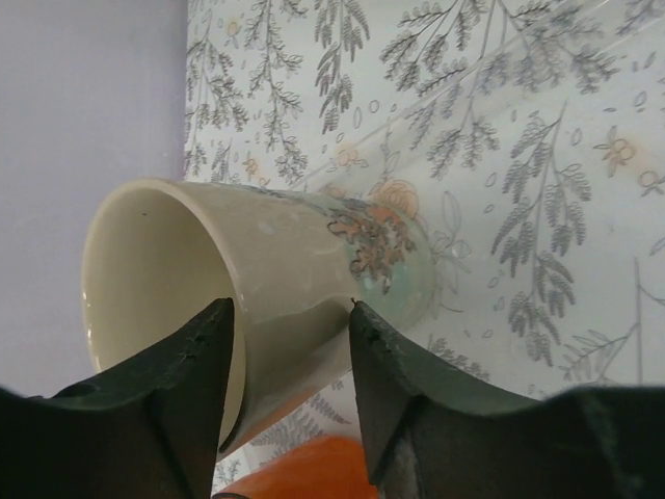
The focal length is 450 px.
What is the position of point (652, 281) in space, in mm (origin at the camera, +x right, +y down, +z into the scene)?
(124, 12, 183)

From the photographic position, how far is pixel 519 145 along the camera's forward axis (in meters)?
0.207

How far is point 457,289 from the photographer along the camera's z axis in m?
0.226

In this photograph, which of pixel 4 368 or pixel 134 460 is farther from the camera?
pixel 4 368

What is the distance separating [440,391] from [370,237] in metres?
0.107

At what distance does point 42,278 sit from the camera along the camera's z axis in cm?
26.9

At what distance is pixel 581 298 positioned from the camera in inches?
7.75

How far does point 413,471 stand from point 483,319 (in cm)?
16.0

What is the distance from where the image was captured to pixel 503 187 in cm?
21.1

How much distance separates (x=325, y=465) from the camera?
0.760 ft

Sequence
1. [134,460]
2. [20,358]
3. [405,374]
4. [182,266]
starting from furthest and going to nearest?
[20,358], [182,266], [405,374], [134,460]

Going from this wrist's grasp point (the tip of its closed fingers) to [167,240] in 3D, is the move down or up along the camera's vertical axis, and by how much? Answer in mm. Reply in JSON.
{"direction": "up", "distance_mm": 24}

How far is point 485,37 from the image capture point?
0.212m

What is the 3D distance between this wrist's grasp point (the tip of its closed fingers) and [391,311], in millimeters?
55

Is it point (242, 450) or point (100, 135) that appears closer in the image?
point (100, 135)

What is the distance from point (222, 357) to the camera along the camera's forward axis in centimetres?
12.6

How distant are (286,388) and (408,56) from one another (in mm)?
180

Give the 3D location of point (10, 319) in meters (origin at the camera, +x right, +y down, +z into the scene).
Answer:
(-0.198, 0.043, 0.257)

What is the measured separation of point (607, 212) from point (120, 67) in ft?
0.983

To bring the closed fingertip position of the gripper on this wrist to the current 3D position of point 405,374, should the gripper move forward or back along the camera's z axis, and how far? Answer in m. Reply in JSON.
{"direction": "back", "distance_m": 0.063}

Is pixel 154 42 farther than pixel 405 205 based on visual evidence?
Yes

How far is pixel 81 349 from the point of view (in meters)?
0.298

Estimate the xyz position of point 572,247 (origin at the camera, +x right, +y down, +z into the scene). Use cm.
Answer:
(10.1, -0.1, 19.8)

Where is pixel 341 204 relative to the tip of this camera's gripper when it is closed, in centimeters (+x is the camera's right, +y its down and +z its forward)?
(1.8, -3.9, 3.9)

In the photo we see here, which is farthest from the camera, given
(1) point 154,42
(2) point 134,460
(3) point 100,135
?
(1) point 154,42

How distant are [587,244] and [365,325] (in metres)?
0.124

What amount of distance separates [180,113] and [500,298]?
0.267 metres
